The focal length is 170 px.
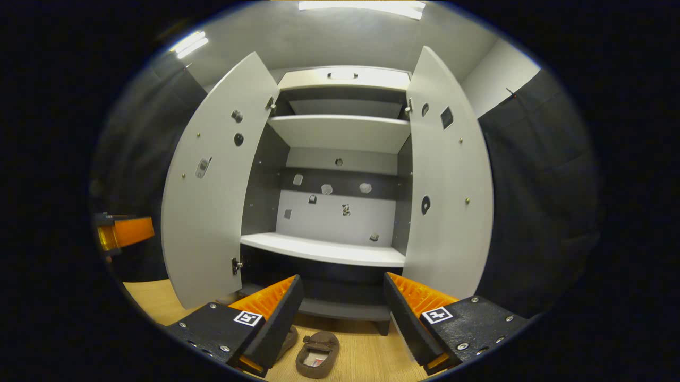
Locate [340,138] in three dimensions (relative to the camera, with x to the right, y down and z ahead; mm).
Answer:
(-1, -250, 621)

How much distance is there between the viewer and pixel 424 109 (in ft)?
1.062

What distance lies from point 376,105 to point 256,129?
459mm

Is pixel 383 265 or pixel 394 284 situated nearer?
pixel 394 284

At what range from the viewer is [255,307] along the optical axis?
0.079 meters

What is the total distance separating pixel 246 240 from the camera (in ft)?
1.408

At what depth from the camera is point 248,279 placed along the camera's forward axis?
45.7cm

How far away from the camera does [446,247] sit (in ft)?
0.681

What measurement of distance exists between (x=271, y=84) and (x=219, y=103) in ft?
0.860

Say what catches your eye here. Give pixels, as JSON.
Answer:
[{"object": "wooden floor", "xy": [366, 355]}, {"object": "white shoe cabinet", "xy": [340, 252]}]

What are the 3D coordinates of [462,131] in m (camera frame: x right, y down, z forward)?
(0.176, -0.105, 0.182)

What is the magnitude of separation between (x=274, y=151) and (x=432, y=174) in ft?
1.850

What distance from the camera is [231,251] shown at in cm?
38.8

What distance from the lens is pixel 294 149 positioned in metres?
0.763

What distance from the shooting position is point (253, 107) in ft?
1.268

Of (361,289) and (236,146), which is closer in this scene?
(236,146)

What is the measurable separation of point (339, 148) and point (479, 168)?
63.4 centimetres

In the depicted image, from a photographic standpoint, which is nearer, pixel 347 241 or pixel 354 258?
pixel 354 258
